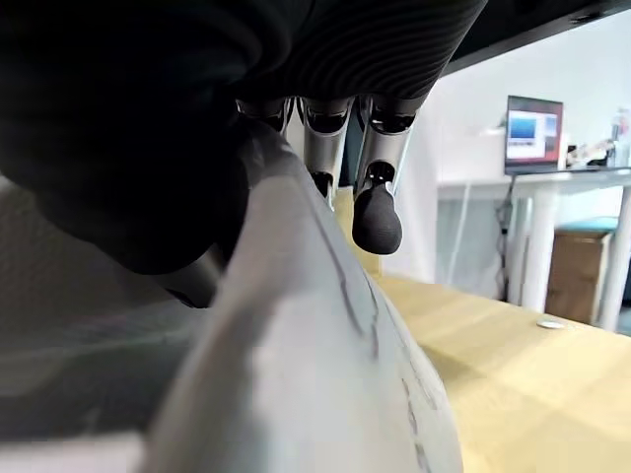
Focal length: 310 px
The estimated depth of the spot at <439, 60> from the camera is 8 centimeters.
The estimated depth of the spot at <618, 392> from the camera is 14 centimeters.
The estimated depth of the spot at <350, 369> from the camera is 6 centimeters.
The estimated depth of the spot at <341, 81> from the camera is 9 centimeters.
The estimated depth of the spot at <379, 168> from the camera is 14 centimeters.
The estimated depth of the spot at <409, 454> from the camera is 7 centimeters.
